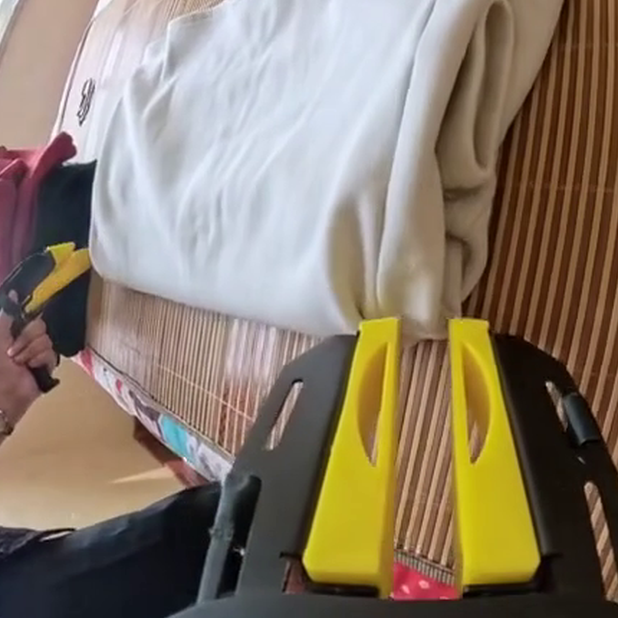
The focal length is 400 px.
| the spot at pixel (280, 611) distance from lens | 48 mm. |
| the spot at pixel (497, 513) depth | 60 mm. |
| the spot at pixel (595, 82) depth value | 154 mm. |
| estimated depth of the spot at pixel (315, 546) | 63 mm. |
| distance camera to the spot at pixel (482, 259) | 187 mm. |
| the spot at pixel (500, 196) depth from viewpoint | 192 mm. |
